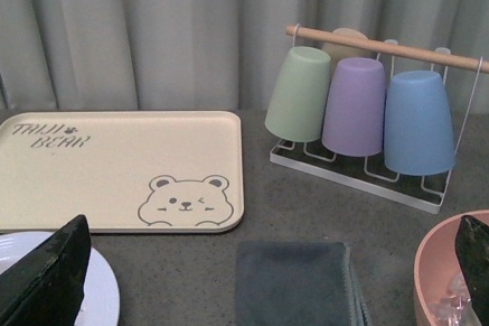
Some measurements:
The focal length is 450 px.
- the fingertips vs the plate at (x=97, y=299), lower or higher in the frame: higher
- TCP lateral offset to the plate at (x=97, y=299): left by 13 centimeters
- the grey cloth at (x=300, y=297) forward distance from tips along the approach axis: 21 centimeters
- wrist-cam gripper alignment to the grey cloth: right by 6 centimeters; down by 29 centimeters
